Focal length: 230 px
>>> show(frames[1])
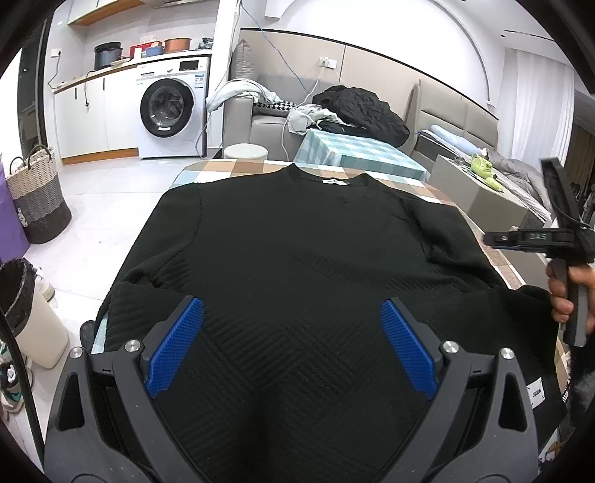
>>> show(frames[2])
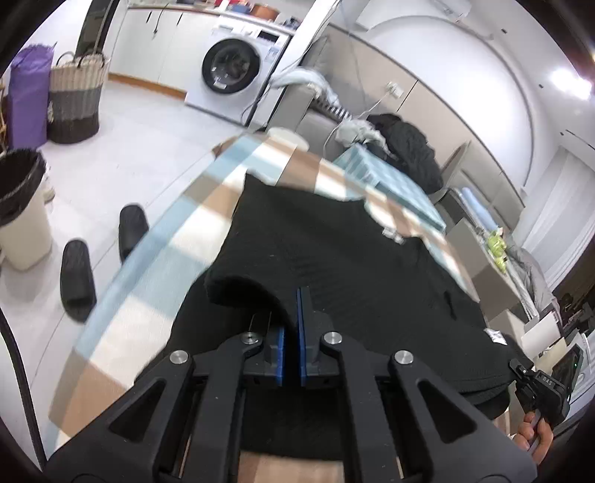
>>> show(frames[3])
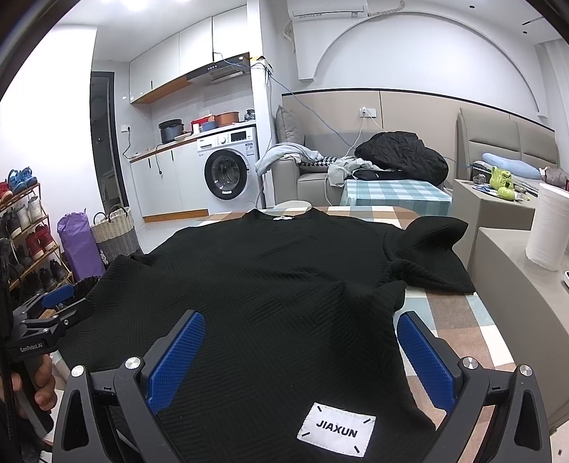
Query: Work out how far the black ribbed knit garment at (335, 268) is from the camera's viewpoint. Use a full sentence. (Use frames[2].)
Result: The black ribbed knit garment at (335, 268) is at a depth of 26.2 cm.
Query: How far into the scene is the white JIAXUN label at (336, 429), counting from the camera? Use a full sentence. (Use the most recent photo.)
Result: Looking through the camera, the white JIAXUN label at (336, 429) is about 13.3 cm away.
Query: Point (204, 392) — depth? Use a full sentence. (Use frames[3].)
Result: The z-distance from the camera to point (204, 392) is 17.9 cm.
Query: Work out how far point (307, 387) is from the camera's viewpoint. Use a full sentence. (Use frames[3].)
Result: Point (307, 387) lies at roughly 18.1 cm from the camera.
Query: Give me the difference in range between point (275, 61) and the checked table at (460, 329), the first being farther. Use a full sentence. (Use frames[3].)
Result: Behind the checked table at (460, 329), at a greater camera distance, sits point (275, 61), by 200.4 cm.
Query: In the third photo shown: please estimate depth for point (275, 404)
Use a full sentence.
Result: Measured from the camera, point (275, 404) is 16.6 cm away.
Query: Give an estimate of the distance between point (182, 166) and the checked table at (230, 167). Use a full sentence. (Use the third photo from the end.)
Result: The actual distance between point (182, 166) and the checked table at (230, 167) is close to 163.9 cm.
